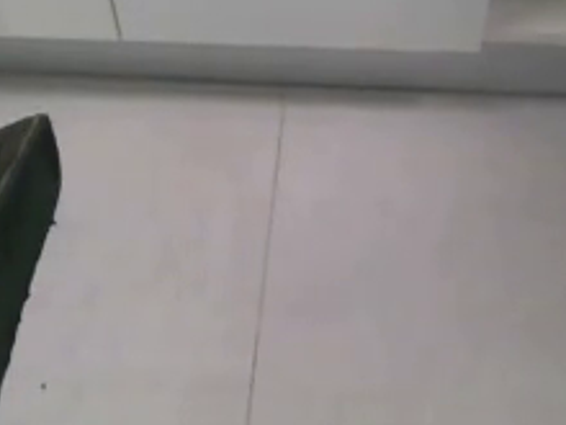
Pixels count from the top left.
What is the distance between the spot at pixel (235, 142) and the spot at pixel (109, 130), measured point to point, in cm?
about 14.7 cm
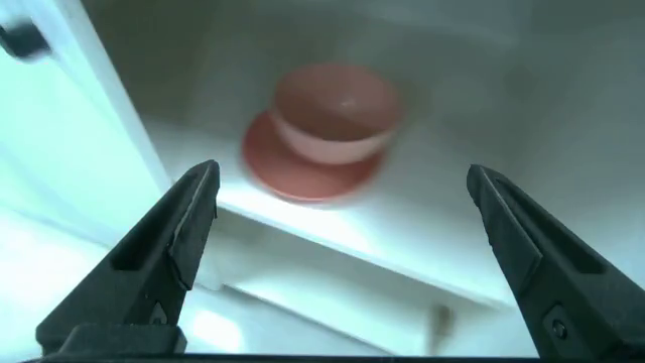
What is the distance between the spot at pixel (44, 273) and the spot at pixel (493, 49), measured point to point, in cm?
about 105.4 cm
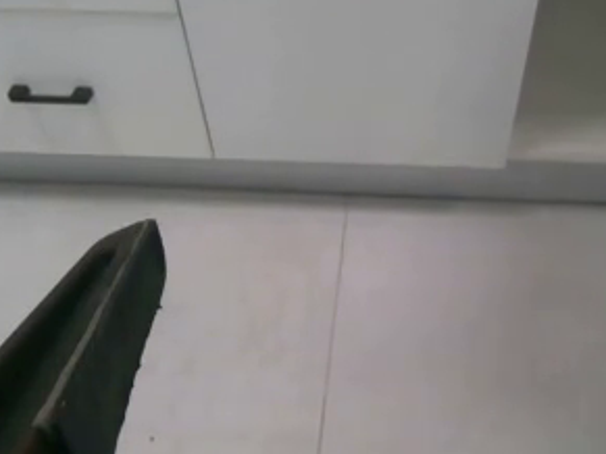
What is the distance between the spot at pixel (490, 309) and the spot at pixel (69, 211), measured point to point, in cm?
about 61.9 cm
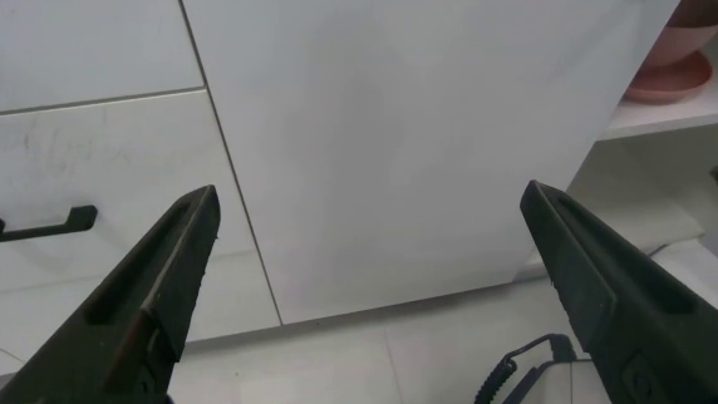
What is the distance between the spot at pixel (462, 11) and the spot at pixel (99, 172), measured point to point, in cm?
about 31.5 cm
